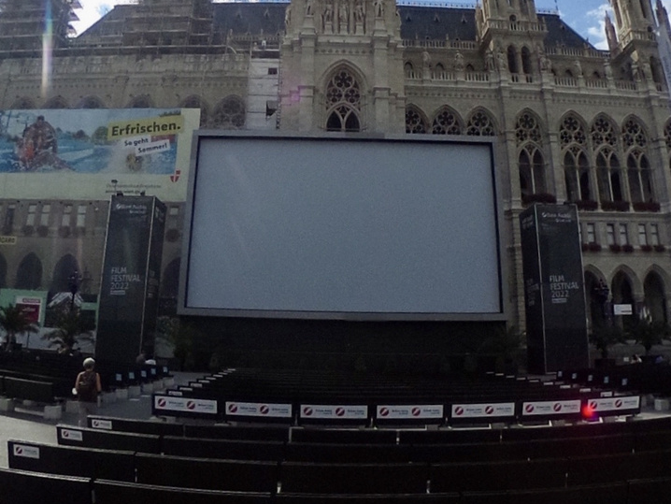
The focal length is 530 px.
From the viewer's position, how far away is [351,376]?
17.6 meters

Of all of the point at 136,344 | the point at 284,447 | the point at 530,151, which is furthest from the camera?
the point at 530,151

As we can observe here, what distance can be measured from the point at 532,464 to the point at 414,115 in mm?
31297

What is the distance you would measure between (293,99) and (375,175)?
12120 millimetres

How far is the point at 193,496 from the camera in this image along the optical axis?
358 centimetres

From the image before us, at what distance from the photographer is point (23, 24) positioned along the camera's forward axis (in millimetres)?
36297

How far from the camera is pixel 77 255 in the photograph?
1244 inches

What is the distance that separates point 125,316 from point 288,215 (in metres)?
6.70

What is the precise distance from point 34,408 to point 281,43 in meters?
25.2

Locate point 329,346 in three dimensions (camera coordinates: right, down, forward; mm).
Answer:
(-274, 3424, 20560)

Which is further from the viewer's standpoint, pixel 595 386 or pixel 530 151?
pixel 530 151

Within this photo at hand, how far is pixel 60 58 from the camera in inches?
1349

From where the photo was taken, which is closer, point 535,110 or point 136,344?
point 136,344

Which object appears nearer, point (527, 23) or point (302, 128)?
point (302, 128)

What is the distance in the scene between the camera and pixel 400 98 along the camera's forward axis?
101 ft

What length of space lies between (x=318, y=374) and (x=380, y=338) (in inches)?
173

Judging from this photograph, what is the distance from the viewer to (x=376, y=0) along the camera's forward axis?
1226 inches

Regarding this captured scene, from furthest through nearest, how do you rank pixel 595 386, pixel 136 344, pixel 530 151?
pixel 530 151
pixel 136 344
pixel 595 386

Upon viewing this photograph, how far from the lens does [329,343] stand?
67.6ft

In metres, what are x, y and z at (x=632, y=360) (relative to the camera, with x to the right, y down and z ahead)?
(12.72, 4.48, 24.07)

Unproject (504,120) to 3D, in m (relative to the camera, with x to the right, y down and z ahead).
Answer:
(10.87, -8.71, 34.15)

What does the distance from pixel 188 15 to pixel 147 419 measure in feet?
107

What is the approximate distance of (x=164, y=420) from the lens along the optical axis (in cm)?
1023
